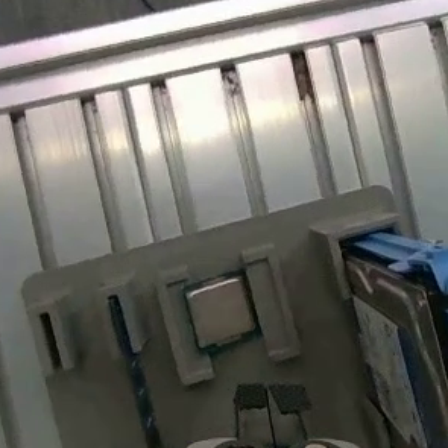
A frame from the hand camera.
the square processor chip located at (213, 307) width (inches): 1.3
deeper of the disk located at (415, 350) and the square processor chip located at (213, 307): square processor chip
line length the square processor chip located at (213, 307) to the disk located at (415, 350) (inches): 5.2
